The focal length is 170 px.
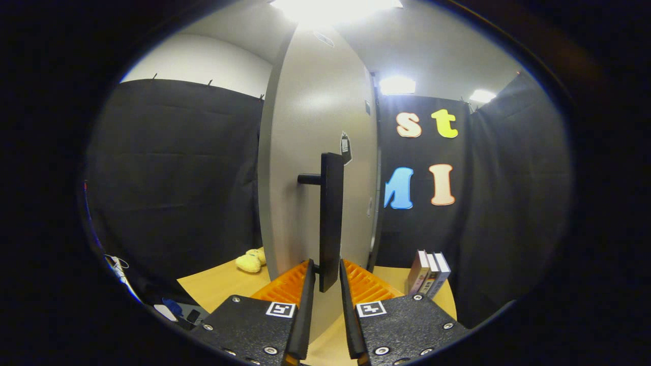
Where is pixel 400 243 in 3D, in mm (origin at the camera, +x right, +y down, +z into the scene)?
(432, 384, 920)

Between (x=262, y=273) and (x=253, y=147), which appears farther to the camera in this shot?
(x=253, y=147)

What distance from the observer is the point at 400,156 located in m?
0.961

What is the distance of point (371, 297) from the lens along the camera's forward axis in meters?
0.080

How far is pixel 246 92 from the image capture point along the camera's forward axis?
114.2 centimetres

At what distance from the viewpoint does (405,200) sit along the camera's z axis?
0.932m

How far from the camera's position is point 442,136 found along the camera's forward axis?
872 mm

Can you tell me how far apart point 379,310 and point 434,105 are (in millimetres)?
1342

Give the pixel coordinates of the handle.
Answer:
(330,218)

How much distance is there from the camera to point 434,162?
887 mm

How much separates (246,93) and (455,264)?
2296 mm

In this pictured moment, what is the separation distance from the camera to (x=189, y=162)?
0.770m

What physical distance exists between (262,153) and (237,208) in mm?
1147

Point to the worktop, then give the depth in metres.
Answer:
(219, 287), 0.452 metres

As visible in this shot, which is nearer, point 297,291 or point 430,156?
point 297,291

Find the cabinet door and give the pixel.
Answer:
(315,168)

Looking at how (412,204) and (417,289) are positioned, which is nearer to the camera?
(417,289)

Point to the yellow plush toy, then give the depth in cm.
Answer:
(249, 262), 63.7 cm

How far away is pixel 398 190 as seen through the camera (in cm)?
95.0

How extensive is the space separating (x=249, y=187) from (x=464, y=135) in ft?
5.284

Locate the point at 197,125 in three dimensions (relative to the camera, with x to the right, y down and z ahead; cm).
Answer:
(-89.6, -49.9, 77.5)
